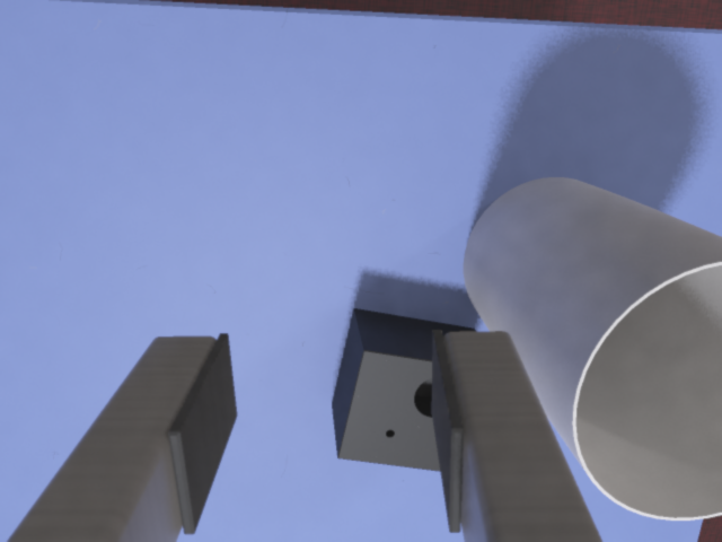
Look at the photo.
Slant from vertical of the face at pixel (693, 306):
1 degree
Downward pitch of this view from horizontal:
70 degrees
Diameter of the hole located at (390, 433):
0.5 centimetres
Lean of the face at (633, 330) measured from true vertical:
1 degree
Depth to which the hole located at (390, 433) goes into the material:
0.6 centimetres
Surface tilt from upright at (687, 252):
0 degrees
